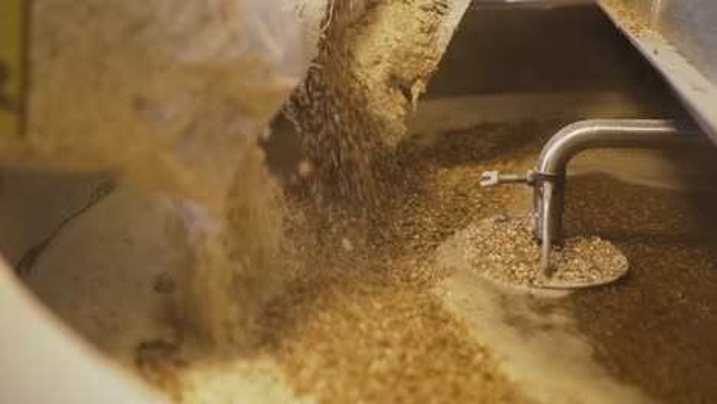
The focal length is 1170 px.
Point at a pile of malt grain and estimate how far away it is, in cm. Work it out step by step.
Location: (524, 254)
Edge pixels: (466, 244), (627, 268)
Apparent size = √((627 − 466)² + (268 − 244)²) = 163 px
Physical size ≈ 23.0 cm
Depth = focal length × physical size / apparent size = 1170 × 23.0 / 163 = 165.1 cm
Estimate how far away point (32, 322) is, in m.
1.07
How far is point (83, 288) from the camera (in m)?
1.49
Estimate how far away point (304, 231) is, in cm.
169.9
